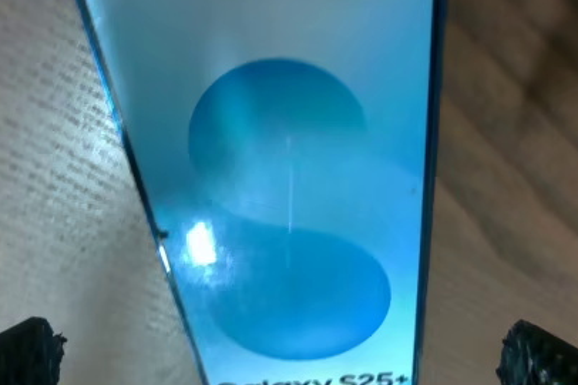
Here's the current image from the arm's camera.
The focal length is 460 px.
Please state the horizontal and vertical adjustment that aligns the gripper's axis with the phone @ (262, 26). Shift 0.4 centimetres left and 5.9 centimetres up.
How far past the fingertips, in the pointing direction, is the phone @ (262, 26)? That'd be 3.3 centimetres.
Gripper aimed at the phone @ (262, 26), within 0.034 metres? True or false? false
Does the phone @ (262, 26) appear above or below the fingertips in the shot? In the shot, the phone @ (262, 26) is above the fingertips.
